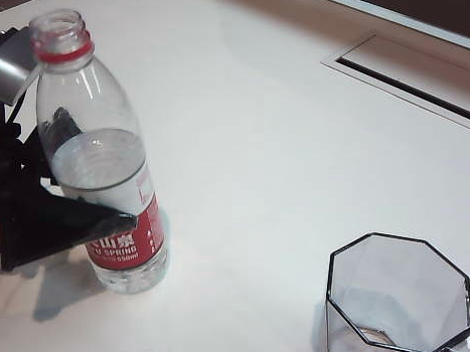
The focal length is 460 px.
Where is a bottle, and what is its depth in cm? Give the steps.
Position in the image: (89, 125)
Edges: (50, 166), (140, 136)
Size in pixels = √((140 − 50)² + (166 − 136)²) = 95 px
Real size ≈ 5.5 cm
Distance = focal length × real size ÷ size in pixels = 460 × 5.5 ÷ 95 = 26.6 cm
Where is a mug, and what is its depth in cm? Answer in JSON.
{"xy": [413, 341], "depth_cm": 31.6}
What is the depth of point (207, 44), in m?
0.67
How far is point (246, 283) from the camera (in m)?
0.39
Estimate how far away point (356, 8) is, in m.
0.70
